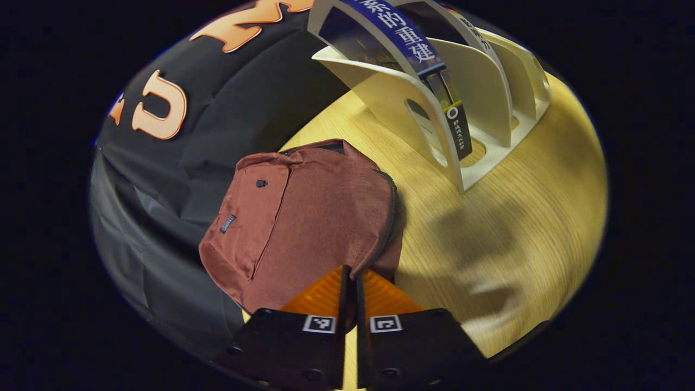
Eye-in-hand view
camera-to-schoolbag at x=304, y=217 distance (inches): 8.5
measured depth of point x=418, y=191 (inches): 7.9
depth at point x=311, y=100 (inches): 18.3
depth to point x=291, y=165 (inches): 10.5
